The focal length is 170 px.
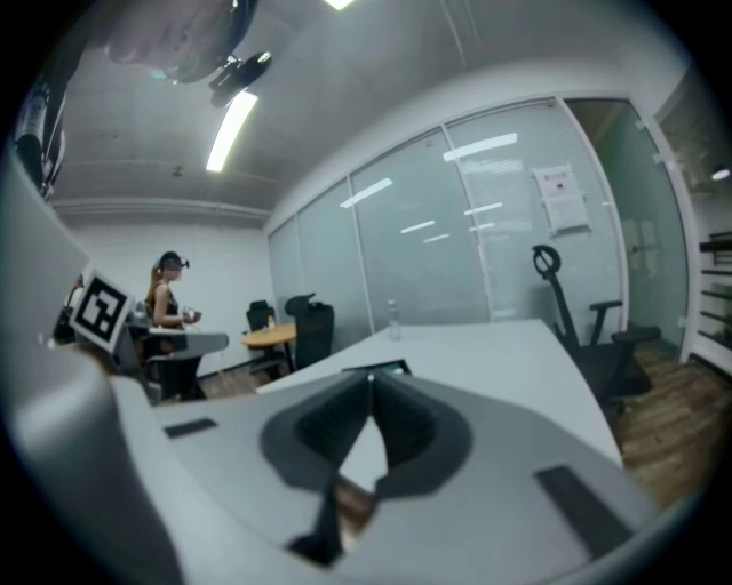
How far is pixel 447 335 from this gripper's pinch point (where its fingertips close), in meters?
0.906

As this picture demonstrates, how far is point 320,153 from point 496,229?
7.930 feet

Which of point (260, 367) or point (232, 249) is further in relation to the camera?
point (232, 249)

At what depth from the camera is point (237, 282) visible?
8.996 ft

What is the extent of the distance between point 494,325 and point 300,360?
1331 mm

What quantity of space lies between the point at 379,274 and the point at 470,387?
132.5 centimetres

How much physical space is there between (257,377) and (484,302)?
2.979 meters

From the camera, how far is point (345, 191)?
5.947ft

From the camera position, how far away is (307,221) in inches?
89.04

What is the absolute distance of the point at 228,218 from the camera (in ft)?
8.830

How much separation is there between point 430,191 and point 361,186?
2.510 ft

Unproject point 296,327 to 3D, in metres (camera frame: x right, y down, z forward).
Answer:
(-0.581, 0.307, 1.280)

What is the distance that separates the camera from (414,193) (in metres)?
1.360

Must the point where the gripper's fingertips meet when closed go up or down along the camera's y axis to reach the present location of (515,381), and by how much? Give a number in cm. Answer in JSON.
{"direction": "down", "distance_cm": 21.0}

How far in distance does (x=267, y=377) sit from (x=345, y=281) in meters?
1.878

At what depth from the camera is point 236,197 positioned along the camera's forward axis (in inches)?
108.65

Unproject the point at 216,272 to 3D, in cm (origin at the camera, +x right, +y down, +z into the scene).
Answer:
(-276.5, -29.1, 248.5)

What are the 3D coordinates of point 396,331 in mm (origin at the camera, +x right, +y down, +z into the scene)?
(147, 245, 949)

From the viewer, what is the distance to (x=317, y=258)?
2177 mm

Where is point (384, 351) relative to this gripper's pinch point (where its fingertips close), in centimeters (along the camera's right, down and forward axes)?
(8.0, 26.2, 72.3)

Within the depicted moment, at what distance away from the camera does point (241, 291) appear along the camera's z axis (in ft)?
9.138

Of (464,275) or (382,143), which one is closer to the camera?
(464,275)

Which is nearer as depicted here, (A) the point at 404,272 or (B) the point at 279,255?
(A) the point at 404,272

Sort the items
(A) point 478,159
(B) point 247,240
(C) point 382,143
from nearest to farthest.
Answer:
1. (A) point 478,159
2. (C) point 382,143
3. (B) point 247,240

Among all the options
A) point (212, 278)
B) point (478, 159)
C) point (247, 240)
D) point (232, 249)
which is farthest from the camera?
point (247, 240)

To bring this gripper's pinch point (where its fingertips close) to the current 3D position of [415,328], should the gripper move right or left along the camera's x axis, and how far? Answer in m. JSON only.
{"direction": "right", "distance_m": 0.315}

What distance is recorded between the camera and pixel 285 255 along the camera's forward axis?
105.82 inches
